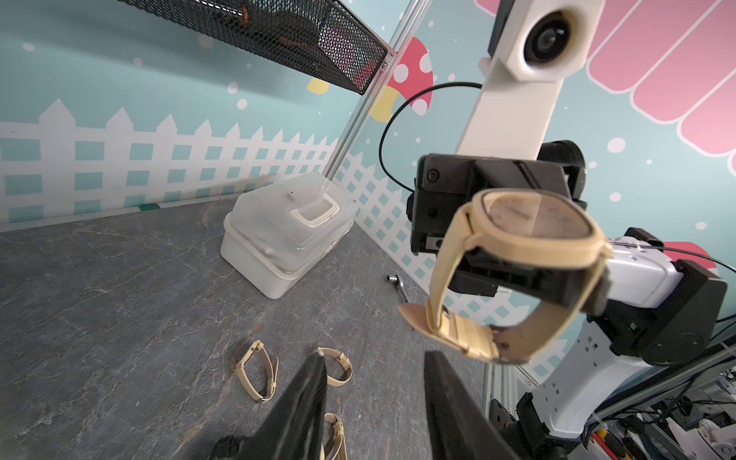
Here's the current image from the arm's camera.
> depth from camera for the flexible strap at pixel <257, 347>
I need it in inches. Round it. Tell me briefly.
Roughly 15 in from the viewpoint.
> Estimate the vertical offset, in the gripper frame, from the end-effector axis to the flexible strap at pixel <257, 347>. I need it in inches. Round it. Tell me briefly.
Move the gripper 9 in down.
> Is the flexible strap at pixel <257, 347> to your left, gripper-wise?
yes
